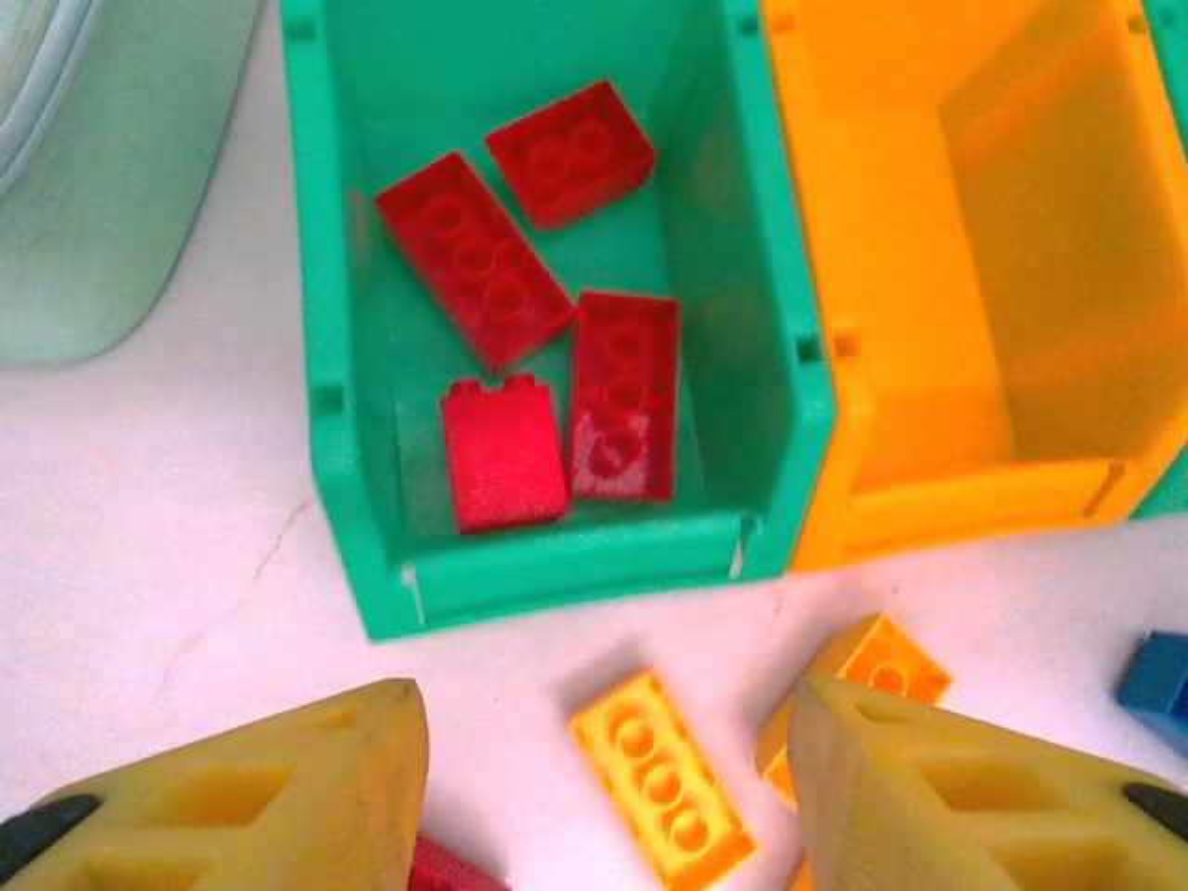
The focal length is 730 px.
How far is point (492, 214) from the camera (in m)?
0.226
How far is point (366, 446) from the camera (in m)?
0.169
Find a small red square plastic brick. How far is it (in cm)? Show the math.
Location: (580, 153)
Edge pixels: (511, 188), (638, 123)
Size in pixels = √((638 − 511)² + (188 − 123)²) = 143 px
Physical size ≈ 4.7 cm
Depth = focal length × physical size ÷ size in pixels = 730 × 4.7 ÷ 143 = 24.0 cm
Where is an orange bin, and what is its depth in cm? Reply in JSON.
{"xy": [984, 147], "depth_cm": 26.5}
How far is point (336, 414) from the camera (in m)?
0.157
